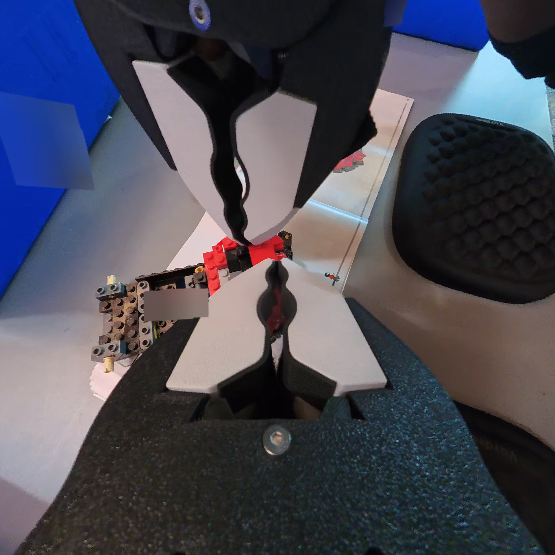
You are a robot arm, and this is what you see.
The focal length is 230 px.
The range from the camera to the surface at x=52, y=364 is 6.0 inches.
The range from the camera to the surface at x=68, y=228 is 7.6 inches.
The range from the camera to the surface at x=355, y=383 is 2.5 inches.
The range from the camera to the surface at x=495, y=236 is 6.7 inches.
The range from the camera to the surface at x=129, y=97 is 3.3 inches.
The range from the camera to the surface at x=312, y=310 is 3.5 inches.
